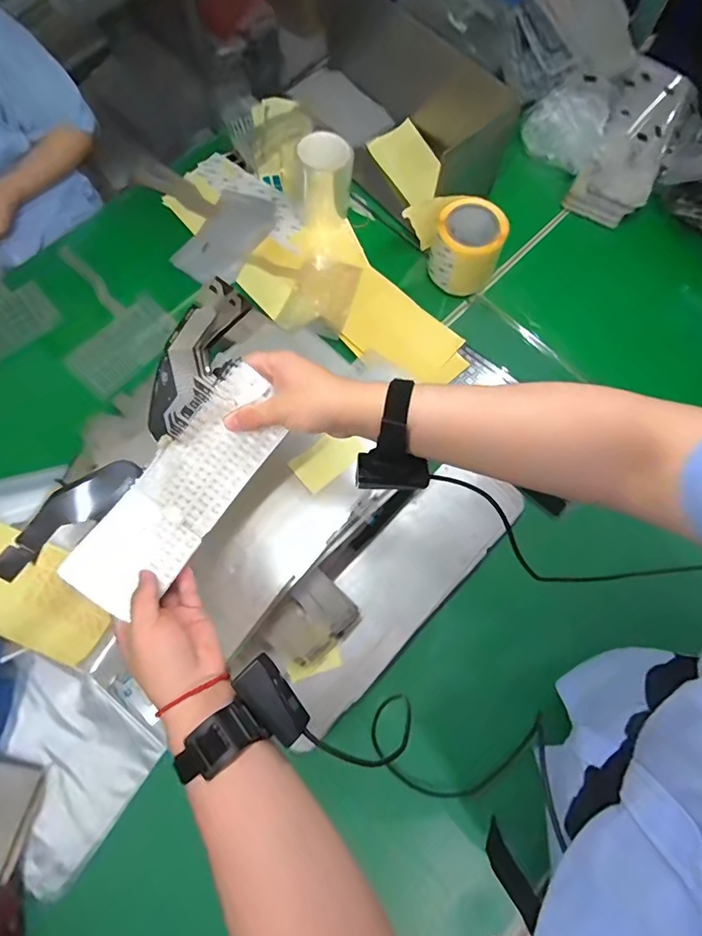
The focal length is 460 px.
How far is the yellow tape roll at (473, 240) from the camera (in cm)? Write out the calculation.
Edges: (468, 196), (468, 297)
True size ~ 16.4 cm
Size in the image = 297 - 196 = 101 px
Depth = focal length * true size / size in the image = 460 * 16.4 / 101 = 74.7 cm
